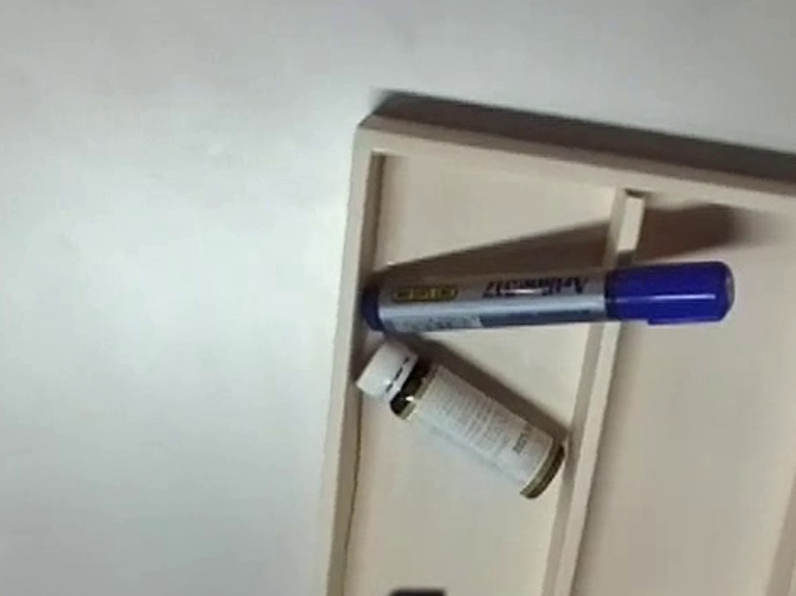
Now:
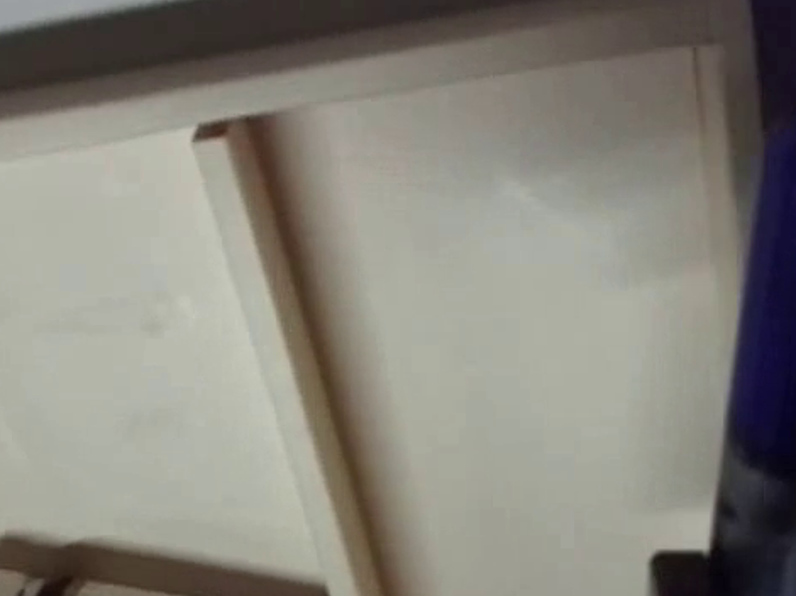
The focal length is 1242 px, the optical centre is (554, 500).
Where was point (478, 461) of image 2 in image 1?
[674, 402]
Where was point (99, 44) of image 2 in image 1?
[584, 130]
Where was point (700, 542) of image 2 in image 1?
[771, 487]
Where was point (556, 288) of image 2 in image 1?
[753, 322]
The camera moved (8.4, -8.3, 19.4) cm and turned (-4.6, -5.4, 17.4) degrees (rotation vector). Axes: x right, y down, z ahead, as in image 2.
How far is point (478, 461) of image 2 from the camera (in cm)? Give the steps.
In image 1: (674, 402)
Lens distortion: small
With the camera's turn undone = (674, 402) rotated by (4.6, 5.4, -17.4) degrees = (743, 250)
Disparity in x = 743 - 478 = 265 px
Pixels from centre = 743 - 554 = 189 px
Depth = (focal length * move right - pixels from centre * move ahead) / disparity = (1242 * 8.4 - 189 * 19.4) / 265 = (10432.8 - 3666.6) / 265 = 6766.2 / 265 = 25.5 cm
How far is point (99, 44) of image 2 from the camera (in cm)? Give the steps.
In image 1: (584, 130)
Lens distortion: small
With the camera's turn undone = (584, 130) rotated by (4.6, 5.4, -17.4) degrees = (571, 9)
Disparity in x = 571 - 99 = 472 px
Pixels from centre = 571 - 554 = 17 px
Depth = (focal length * move right - pixels from centre * move ahead) / disparity = (1242 * 8.4 - 17 * 19.4) / 472 = (10432.8 - 329.8) / 472 = 10103 / 472 = 21.4 cm
